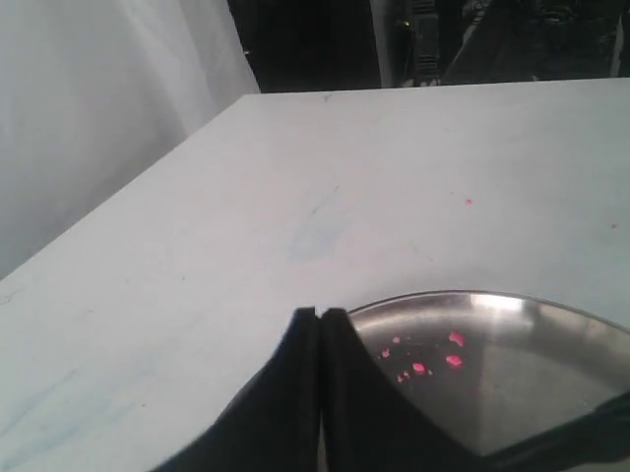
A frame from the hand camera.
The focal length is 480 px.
depth of point (x=525, y=253)
0.327m
point (x=18, y=402) or point (x=614, y=109) nearer to camera
point (x=18, y=402)
the depth at point (x=389, y=223)?
0.389m
When you look at this photo, can you tell me which of the two, point (x=255, y=426) or point (x=165, y=229), is positioned farther away from the camera that took it?
point (x=165, y=229)
